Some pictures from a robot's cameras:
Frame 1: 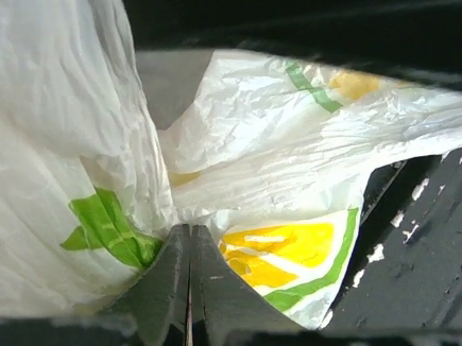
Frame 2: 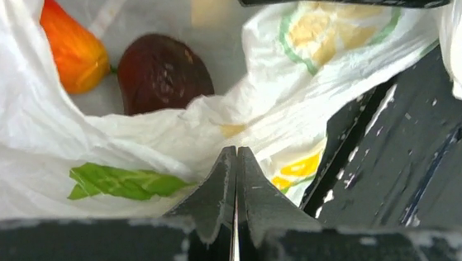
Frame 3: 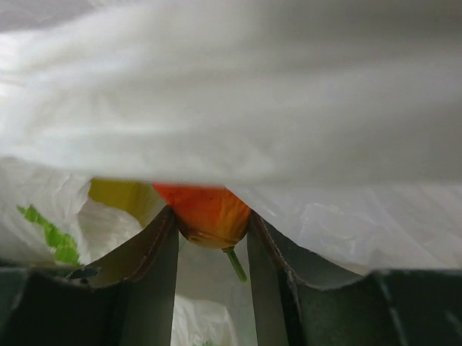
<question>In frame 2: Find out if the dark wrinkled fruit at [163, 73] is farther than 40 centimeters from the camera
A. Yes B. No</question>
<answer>B</answer>
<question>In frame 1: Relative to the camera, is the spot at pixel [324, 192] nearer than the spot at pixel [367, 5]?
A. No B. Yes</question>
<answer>A</answer>
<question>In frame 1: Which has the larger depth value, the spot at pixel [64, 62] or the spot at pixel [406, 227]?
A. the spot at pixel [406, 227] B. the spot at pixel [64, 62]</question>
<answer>A</answer>
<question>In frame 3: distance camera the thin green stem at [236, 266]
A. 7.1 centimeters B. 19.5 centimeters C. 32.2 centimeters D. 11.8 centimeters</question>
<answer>B</answer>
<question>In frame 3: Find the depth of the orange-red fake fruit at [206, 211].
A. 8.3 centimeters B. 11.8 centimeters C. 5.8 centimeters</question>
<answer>B</answer>
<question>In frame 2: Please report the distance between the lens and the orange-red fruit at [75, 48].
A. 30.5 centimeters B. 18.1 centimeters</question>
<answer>B</answer>
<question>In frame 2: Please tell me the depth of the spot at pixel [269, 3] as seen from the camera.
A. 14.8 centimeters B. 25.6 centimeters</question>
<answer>A</answer>
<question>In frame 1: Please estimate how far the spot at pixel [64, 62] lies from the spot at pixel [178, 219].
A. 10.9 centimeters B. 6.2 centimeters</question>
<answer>B</answer>
